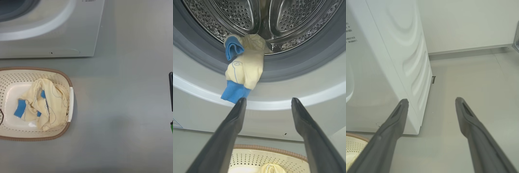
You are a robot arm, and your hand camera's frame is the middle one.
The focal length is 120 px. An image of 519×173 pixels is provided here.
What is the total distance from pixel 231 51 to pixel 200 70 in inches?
2.81

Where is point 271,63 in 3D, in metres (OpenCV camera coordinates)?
(0.024, -0.048, 0.244)

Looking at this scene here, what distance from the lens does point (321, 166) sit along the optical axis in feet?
0.182

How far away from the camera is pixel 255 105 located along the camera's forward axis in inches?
11.74

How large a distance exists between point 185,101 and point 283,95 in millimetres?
231

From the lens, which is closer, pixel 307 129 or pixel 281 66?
pixel 307 129

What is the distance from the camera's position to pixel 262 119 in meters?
0.341

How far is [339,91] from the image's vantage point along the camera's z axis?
236 millimetres

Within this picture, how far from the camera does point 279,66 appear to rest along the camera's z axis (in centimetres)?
23.4

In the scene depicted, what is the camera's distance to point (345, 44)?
17.0cm

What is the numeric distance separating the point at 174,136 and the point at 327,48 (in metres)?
0.548

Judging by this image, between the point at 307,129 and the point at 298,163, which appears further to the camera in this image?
the point at 298,163

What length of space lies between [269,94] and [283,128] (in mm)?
164

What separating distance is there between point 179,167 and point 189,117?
181 mm

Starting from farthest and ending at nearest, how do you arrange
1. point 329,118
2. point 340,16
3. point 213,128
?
point 213,128
point 329,118
point 340,16

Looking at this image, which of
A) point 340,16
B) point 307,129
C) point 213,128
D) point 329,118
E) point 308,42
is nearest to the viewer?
point 307,129

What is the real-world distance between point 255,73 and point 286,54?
8.2 centimetres

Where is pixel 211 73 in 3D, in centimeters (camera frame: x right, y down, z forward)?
(-9.7, -2.7, 24.4)

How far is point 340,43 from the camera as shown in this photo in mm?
174

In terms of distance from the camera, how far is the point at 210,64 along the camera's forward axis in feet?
0.742

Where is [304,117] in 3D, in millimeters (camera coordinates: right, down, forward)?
(32, 22, 82)

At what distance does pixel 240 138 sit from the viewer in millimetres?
459

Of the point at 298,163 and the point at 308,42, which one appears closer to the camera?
the point at 308,42
